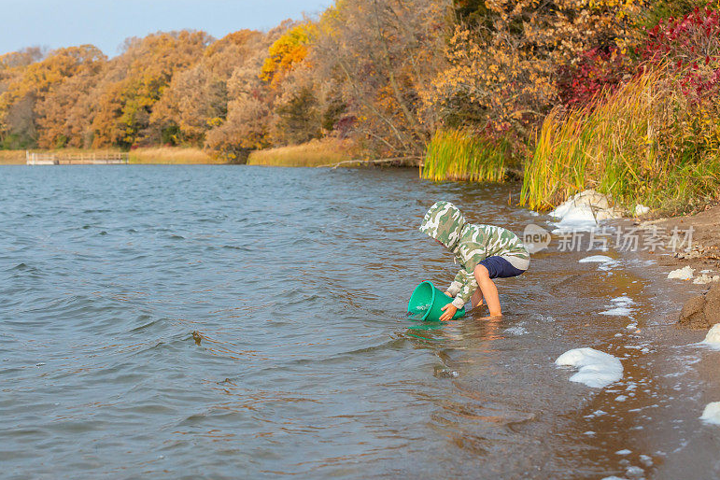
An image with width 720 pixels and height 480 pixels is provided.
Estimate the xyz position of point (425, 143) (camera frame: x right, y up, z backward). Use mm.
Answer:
(3025, 4476, -30896)

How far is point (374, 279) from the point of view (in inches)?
322

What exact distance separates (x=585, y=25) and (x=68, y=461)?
17.1 metres

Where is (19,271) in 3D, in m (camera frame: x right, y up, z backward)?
(-4.85, -0.45, -9.48)

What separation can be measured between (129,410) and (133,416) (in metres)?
0.12

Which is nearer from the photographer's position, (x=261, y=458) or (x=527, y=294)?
(x=261, y=458)

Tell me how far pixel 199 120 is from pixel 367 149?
124ft

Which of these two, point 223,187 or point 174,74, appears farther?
point 174,74

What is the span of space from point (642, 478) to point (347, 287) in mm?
5220

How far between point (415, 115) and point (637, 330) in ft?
94.7

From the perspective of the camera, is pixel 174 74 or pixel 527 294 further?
pixel 174 74

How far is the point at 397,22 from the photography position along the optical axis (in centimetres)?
3161

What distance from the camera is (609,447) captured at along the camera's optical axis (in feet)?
10.4

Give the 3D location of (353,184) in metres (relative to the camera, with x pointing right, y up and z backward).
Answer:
(-0.26, 2.21, -26.56)

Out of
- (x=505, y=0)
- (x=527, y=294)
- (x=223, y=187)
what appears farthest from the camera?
(x=223, y=187)

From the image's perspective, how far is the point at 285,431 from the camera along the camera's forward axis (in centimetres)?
374

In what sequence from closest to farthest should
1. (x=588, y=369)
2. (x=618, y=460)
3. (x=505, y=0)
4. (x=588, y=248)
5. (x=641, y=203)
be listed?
1. (x=618, y=460)
2. (x=588, y=369)
3. (x=588, y=248)
4. (x=641, y=203)
5. (x=505, y=0)

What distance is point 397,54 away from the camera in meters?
33.4

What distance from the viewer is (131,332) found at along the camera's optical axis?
614 cm

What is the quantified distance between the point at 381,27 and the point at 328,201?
14837mm

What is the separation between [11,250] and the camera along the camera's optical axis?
464 inches

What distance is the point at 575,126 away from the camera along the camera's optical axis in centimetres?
1359

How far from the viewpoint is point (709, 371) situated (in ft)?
12.9
